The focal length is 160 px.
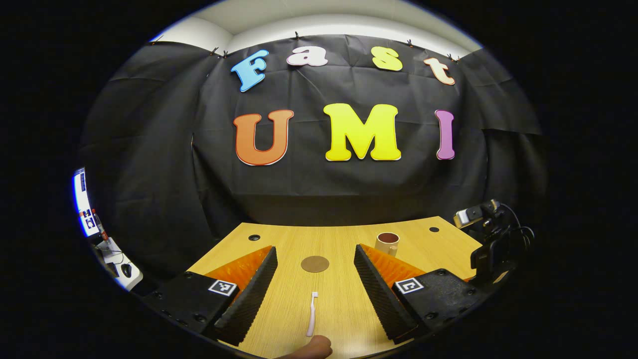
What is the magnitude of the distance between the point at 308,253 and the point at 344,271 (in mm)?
150

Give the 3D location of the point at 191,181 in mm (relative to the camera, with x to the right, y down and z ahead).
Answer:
(-638, -11, 623)

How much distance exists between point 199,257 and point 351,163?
0.989m

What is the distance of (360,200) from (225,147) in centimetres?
70.1

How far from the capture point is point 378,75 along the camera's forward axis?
59.9cm

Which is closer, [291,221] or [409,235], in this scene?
[409,235]

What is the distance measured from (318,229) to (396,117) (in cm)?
68.3

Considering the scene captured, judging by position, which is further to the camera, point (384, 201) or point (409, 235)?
point (384, 201)

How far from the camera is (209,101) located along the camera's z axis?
59.8 centimetres

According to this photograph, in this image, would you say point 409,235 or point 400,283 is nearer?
point 400,283

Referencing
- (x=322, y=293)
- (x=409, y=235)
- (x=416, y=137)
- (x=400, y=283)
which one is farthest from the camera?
(x=416, y=137)

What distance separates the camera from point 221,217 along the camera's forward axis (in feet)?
2.381

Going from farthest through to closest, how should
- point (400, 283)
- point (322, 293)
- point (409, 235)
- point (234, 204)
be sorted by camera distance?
point (234, 204), point (409, 235), point (322, 293), point (400, 283)

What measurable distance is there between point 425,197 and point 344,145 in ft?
1.661

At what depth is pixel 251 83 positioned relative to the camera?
2.078 feet

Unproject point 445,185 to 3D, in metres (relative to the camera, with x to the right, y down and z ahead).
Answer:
(0.690, 0.010, 0.657)

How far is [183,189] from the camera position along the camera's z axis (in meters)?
0.581

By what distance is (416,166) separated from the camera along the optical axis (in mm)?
643

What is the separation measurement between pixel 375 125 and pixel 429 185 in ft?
1.424

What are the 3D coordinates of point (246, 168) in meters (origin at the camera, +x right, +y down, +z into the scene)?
(-0.330, -0.079, 0.690)

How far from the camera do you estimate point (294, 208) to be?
27.95 inches

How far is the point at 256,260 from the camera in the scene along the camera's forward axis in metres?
0.112

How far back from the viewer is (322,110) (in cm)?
64.7
